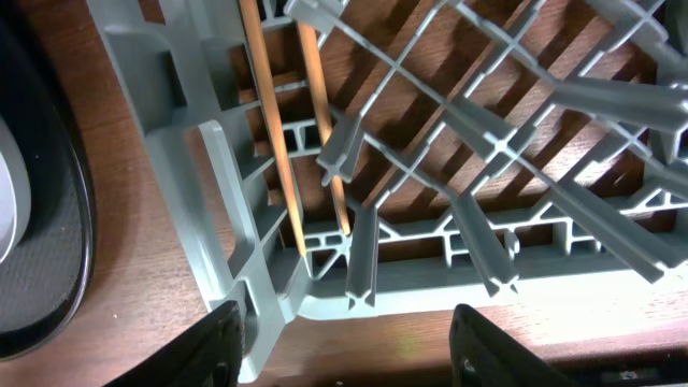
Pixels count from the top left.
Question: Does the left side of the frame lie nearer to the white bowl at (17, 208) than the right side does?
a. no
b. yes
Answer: b

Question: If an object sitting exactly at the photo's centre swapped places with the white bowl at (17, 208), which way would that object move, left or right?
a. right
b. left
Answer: b

